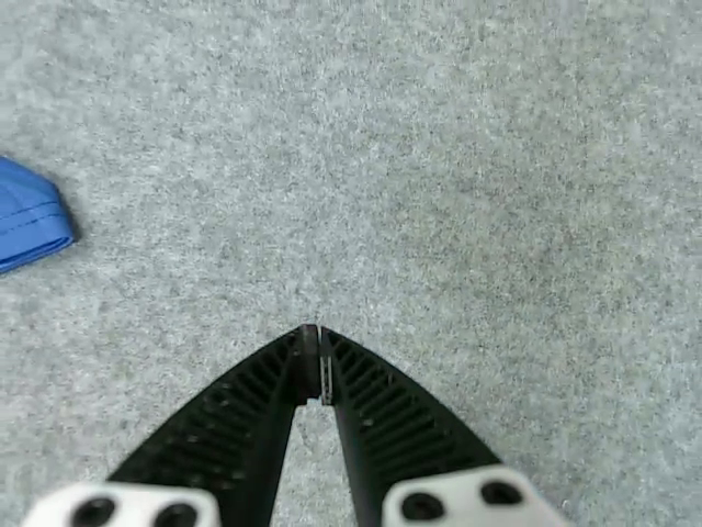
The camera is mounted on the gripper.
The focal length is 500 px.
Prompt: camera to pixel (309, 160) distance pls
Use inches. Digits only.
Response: 9.0

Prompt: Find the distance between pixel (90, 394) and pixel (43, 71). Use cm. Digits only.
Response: 14.2

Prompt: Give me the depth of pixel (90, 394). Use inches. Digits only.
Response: 8.5

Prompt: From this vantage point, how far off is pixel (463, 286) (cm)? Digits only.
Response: 23.0

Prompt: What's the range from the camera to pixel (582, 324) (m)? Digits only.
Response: 0.233

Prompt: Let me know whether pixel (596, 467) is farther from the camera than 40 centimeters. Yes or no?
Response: No

